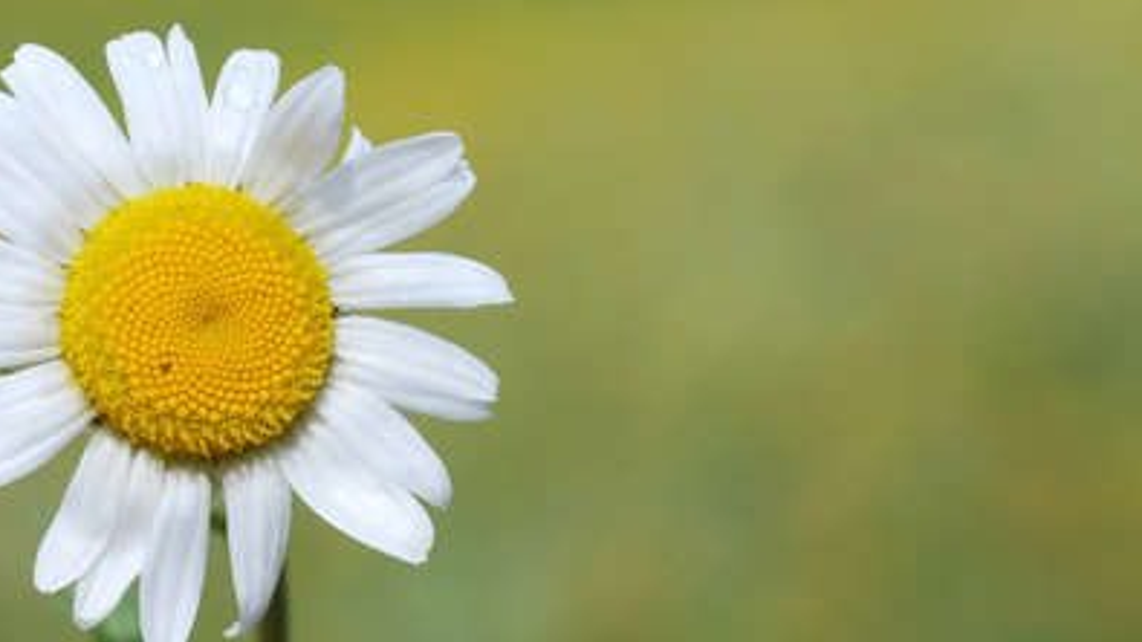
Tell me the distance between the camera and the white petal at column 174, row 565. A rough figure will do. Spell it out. seventeen centimetres
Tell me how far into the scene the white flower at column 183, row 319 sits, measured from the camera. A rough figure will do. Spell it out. seventeen centimetres
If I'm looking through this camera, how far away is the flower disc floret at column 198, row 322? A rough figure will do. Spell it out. seventeen centimetres
